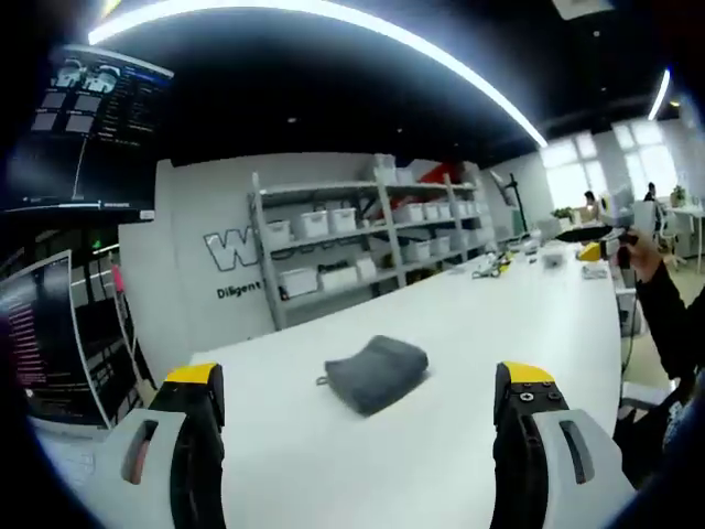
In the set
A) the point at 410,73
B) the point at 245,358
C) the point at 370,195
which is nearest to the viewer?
the point at 245,358

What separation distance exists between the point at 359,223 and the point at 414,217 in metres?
0.775

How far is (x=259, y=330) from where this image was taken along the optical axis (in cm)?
263.5

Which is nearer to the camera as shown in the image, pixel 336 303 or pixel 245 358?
pixel 245 358

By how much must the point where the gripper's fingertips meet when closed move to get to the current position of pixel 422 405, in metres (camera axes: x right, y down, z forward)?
(0.120, 0.203, 0.229)

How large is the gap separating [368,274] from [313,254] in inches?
30.51

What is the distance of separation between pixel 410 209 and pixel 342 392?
9.692 feet

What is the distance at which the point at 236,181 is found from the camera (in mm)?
2598

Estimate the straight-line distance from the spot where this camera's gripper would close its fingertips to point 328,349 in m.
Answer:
0.644

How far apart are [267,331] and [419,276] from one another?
243.6 cm

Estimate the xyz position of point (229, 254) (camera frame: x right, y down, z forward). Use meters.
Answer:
(-1.540, -0.116, 2.526)

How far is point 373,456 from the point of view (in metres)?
0.251

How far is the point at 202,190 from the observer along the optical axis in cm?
234.5

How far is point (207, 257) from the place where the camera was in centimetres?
236.9

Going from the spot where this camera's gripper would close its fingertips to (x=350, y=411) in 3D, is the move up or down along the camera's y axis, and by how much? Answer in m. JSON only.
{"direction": "down", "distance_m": 0.229}

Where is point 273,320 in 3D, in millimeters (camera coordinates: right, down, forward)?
(-1044, 706, 2736)

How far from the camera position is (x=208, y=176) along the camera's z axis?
7.847ft

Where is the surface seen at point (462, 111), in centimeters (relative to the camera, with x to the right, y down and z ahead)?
(167.1, -241.8, 287.8)

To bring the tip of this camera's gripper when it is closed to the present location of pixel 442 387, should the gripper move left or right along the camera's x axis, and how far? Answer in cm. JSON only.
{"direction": "right", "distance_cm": 16.8}

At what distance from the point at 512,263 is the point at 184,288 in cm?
315.3

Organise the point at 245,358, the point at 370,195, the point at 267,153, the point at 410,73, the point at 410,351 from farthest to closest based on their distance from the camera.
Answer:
the point at 370,195
the point at 267,153
the point at 410,73
the point at 245,358
the point at 410,351

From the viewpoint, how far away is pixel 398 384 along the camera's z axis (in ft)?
1.318

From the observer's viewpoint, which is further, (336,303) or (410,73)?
(336,303)

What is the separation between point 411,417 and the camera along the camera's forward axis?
328 mm

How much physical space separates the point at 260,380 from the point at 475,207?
181.28 inches

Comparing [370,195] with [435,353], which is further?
[370,195]

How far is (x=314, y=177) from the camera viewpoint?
10.445ft
